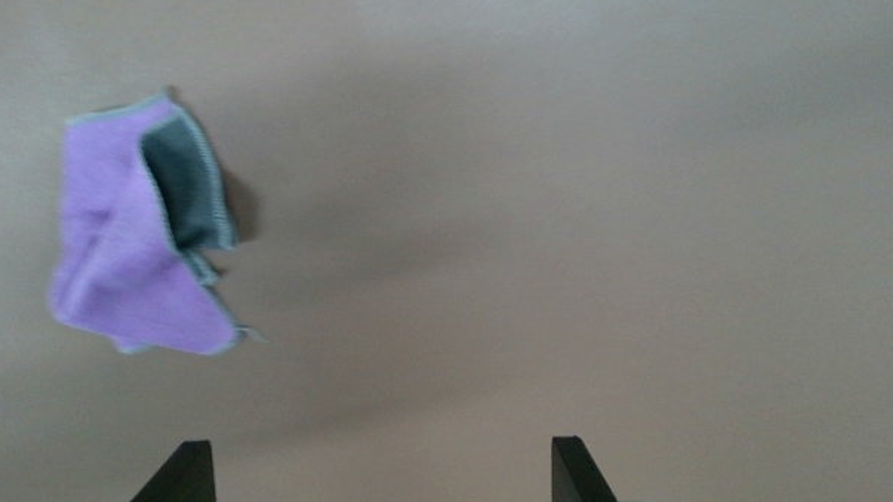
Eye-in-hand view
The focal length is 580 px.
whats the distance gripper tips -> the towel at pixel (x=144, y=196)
Looks like 0.308 metres.
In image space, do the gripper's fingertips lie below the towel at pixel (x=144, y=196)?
Yes.
